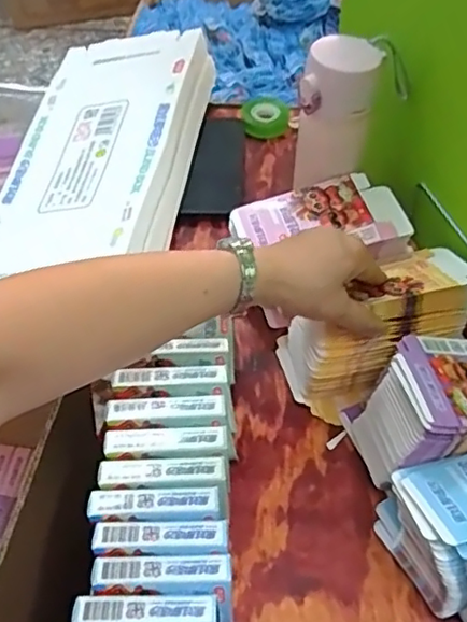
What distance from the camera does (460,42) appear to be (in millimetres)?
922

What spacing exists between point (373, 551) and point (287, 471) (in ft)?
0.303

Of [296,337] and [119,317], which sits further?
[296,337]

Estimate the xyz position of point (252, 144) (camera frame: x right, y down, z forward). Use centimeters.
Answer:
(2.2, -19.5, 78.9)

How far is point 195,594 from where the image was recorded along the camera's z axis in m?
0.407

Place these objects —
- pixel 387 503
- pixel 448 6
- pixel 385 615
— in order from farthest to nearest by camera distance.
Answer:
pixel 448 6 > pixel 387 503 > pixel 385 615

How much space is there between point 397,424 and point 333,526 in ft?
0.330

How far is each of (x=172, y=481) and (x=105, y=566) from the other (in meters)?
0.074

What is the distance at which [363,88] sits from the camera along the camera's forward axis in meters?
0.567

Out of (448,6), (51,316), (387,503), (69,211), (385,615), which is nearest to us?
(51,316)

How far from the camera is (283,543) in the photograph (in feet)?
1.616

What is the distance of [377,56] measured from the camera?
0.571 m

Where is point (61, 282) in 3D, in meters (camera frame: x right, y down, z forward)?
(-0.094, -0.015, 0.356)

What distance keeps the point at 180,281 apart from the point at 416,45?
2.256 ft

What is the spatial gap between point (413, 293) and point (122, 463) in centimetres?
27.2

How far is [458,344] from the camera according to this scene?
1.697ft

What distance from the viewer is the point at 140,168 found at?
2.201 feet

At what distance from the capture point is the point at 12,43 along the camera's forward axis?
2074 millimetres

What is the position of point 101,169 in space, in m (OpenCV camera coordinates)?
(-0.139, -0.148, 0.697)

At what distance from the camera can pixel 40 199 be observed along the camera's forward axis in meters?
0.688

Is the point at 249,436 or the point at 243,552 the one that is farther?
the point at 249,436

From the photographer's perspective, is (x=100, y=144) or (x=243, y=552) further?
(x=100, y=144)

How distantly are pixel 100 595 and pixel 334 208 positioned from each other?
389 millimetres
